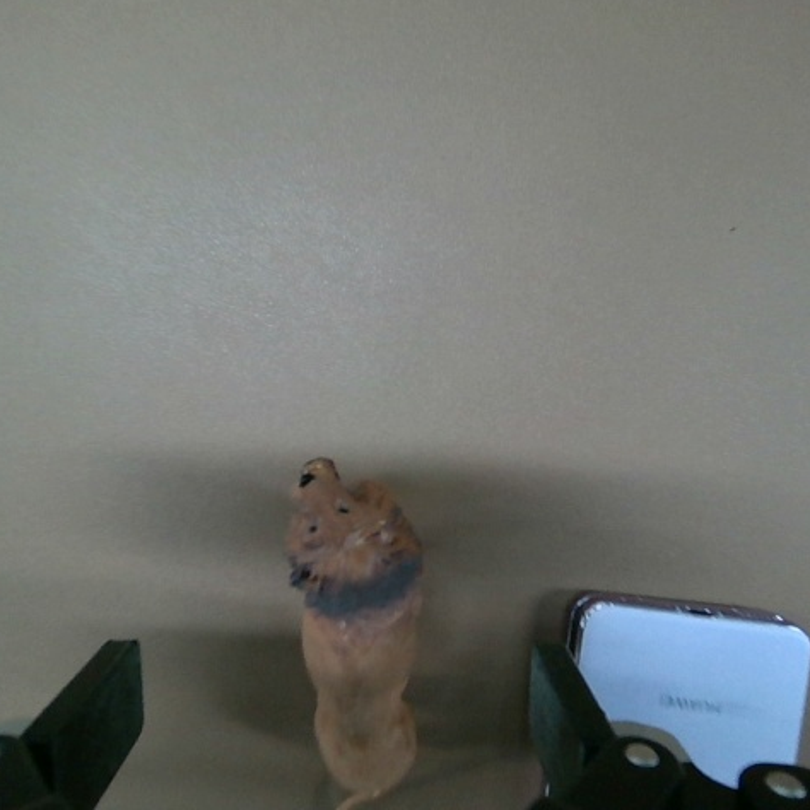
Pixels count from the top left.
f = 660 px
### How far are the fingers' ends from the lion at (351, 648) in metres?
~0.007 m.

